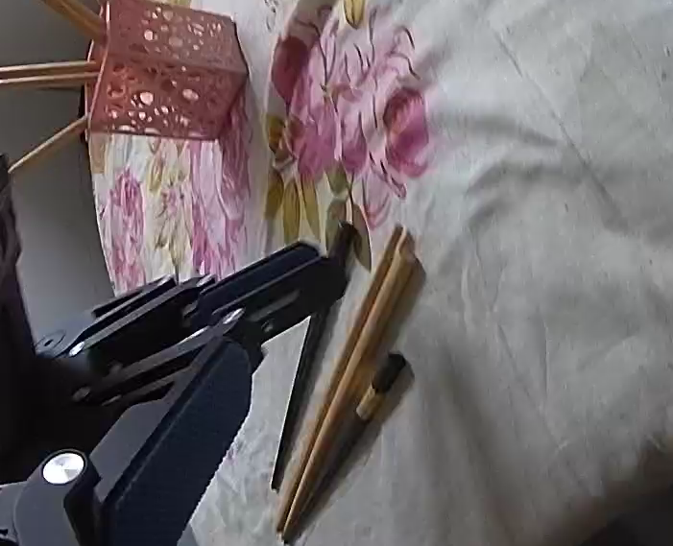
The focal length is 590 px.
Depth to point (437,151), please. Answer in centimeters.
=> Roughly 22.4 centimeters.
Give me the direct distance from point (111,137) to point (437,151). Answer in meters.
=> It comes to 0.610 meters.
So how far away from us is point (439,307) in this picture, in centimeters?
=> The camera is 22.8 centimeters from point (439,307).
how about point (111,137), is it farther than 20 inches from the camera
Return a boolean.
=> true
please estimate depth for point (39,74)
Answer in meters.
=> Roughly 0.401 meters from the viewpoint.
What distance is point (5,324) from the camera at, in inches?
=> I'd say 6.4 inches.
